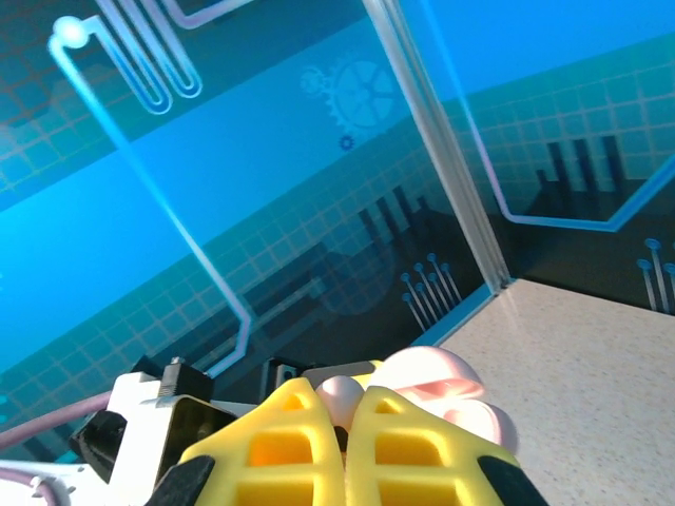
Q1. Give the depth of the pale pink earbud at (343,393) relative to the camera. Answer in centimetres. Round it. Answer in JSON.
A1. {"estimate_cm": 8}

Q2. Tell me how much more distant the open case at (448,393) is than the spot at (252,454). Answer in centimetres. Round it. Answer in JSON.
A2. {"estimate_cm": 8}

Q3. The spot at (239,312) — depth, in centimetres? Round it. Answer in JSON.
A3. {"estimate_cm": 73}

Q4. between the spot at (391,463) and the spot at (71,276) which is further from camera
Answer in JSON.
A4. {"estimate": "spot at (71,276)"}

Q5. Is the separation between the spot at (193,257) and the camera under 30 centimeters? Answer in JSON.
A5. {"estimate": false}

